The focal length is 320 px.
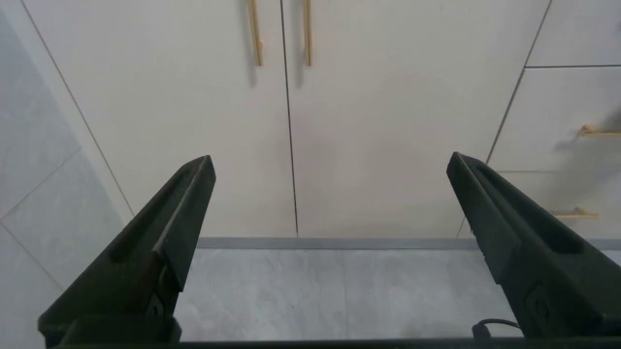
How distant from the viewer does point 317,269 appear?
85.9cm

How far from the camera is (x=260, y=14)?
0.488 meters

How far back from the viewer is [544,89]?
550mm

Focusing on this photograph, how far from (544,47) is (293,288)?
723 millimetres

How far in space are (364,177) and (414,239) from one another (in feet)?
1.014

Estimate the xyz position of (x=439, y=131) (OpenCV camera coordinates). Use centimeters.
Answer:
(24.9, -9.4, 60.6)

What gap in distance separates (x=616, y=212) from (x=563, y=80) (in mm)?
412

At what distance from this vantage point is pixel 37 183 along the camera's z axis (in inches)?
22.69

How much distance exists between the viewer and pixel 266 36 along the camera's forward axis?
50.8cm

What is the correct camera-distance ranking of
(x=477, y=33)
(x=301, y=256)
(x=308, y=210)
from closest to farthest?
(x=477, y=33), (x=308, y=210), (x=301, y=256)

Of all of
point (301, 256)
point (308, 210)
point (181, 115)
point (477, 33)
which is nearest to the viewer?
point (477, 33)

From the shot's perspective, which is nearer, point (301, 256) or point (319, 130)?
point (319, 130)

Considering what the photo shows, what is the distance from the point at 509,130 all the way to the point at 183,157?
65.2cm

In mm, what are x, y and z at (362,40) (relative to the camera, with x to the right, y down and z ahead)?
(86, -227, 508)

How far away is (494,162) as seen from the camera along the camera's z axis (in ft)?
2.116

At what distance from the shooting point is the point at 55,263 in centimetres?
61.8

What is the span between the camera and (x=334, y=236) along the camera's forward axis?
797 millimetres

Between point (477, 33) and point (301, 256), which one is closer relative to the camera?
point (477, 33)

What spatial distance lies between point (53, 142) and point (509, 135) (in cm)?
88.1

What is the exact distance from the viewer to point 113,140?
2.097ft

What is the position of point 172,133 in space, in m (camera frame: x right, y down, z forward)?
(-0.272, -0.093, 0.624)

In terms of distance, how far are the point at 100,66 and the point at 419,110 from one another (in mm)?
575
